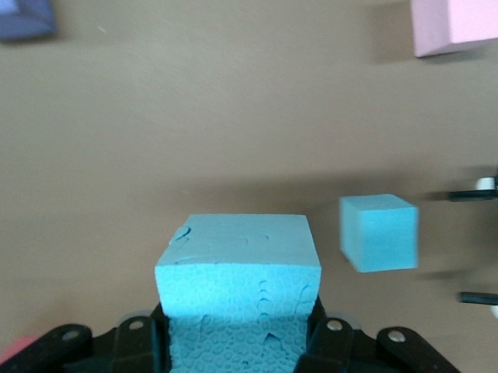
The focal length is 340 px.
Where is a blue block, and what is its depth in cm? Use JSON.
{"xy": [238, 276], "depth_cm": 12.3}
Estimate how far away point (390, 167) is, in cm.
37.6
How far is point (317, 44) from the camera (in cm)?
35.0
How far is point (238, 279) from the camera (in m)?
0.123
